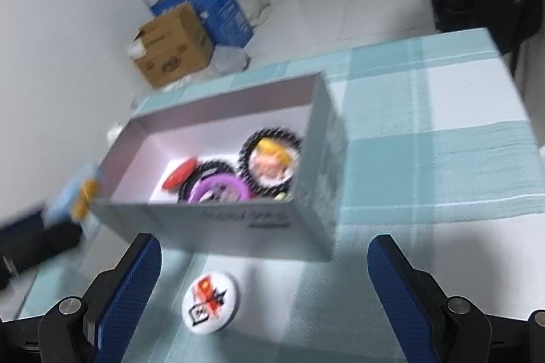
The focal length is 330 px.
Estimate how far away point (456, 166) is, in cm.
17.4
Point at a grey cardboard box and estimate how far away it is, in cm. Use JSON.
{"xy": [205, 128], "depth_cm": 26.1}
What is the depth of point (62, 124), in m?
0.95
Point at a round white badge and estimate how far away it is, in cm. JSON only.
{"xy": [210, 300], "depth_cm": 17.9}
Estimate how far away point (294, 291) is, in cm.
16.9
